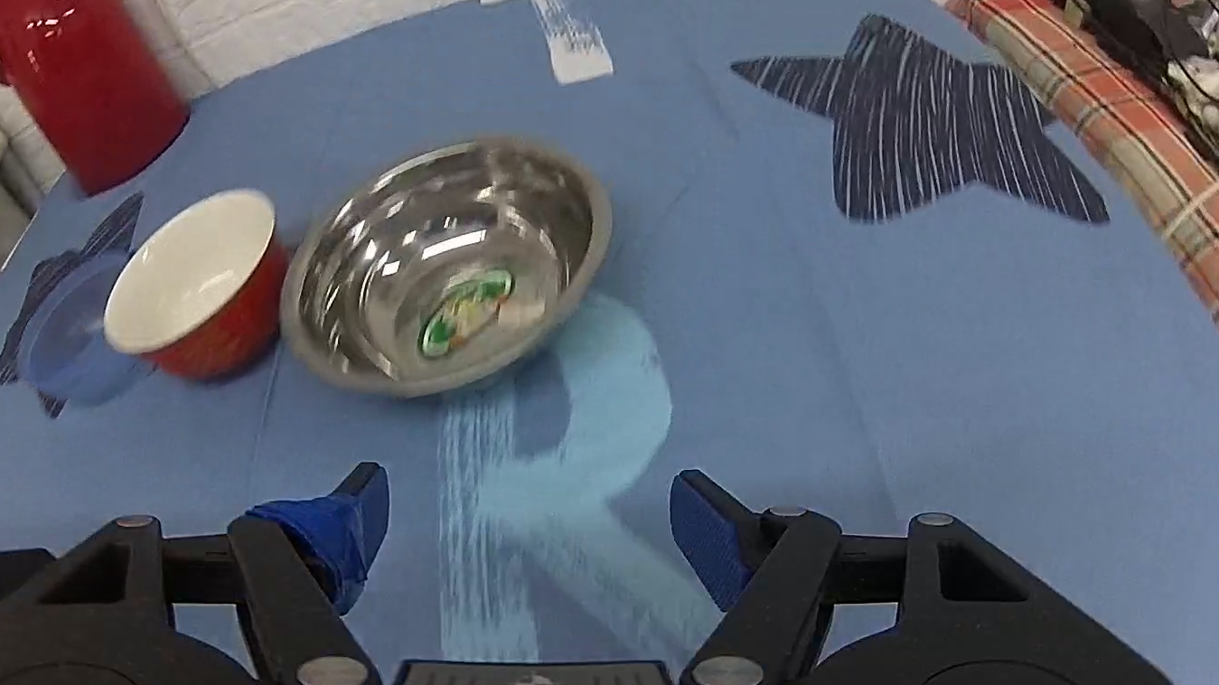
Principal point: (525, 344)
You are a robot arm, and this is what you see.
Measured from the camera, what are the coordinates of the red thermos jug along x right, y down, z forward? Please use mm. -427, -241, 453
